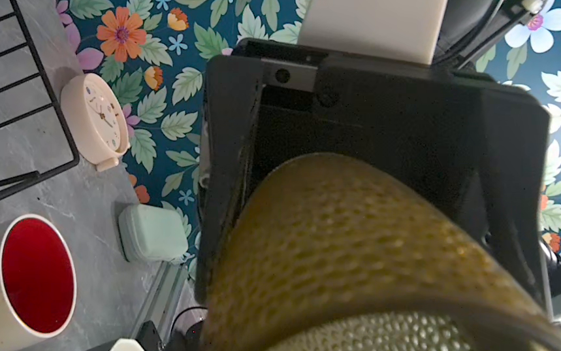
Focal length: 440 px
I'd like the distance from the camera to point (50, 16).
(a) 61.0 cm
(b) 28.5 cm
a
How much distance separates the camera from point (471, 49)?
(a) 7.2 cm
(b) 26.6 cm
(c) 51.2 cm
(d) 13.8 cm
b
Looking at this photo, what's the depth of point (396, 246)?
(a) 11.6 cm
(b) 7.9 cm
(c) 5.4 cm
b
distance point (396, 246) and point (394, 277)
0.6 cm.
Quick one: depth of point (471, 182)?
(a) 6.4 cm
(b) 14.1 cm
b
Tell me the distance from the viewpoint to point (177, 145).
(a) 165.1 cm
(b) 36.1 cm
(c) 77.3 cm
c
